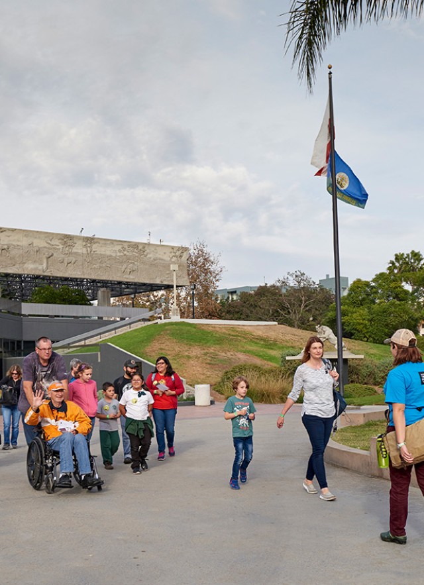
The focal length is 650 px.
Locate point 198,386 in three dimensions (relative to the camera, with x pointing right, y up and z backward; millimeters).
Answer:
(-539, -3736, -25891)

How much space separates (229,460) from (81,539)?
5.16m

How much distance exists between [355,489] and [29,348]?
46.5m

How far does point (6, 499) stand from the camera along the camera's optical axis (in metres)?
7.85

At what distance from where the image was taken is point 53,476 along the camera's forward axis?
8141 mm

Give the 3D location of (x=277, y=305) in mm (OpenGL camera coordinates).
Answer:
(7782, -1580, -77750)

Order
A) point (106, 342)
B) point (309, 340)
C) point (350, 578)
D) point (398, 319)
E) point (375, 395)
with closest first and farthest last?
point (350, 578), point (309, 340), point (375, 395), point (106, 342), point (398, 319)

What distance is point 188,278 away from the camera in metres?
75.9

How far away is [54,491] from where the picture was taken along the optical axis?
27.0 feet

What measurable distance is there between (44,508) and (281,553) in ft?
10.2

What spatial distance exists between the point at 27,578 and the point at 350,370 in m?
28.7

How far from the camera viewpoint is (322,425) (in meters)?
7.53

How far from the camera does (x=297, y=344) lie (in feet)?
165

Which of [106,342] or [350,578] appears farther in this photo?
[106,342]

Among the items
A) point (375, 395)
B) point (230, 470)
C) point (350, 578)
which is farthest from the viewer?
point (375, 395)

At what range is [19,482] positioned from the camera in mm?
9141

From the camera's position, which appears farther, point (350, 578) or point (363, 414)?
point (363, 414)

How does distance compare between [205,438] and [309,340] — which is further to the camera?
[205,438]

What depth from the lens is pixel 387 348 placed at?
52594 mm

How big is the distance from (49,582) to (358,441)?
7216 mm

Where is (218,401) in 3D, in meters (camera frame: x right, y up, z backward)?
(0.31, -4.82, -28.92)

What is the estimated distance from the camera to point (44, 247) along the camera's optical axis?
227 ft

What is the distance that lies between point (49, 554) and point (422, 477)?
123 inches
